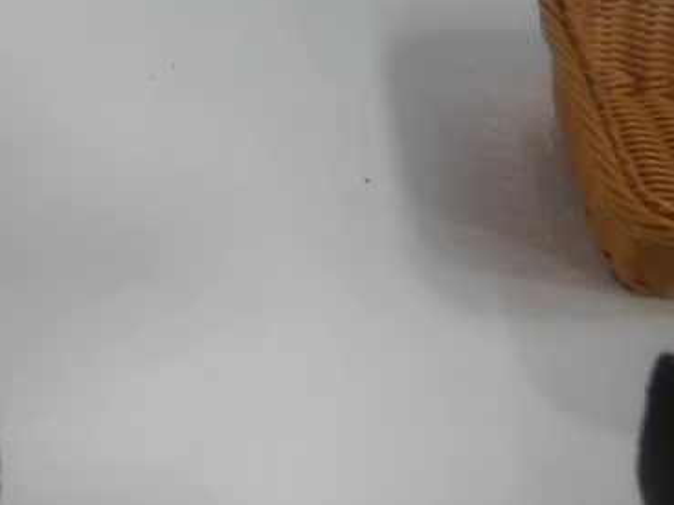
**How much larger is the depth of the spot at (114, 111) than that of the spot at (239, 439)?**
0.123 m

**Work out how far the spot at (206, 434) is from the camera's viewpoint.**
0.381 m

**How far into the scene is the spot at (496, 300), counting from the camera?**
0.437 m

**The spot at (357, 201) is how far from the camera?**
0.473 m

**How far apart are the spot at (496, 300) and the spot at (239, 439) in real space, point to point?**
0.136 m

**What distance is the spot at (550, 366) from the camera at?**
0.415 m

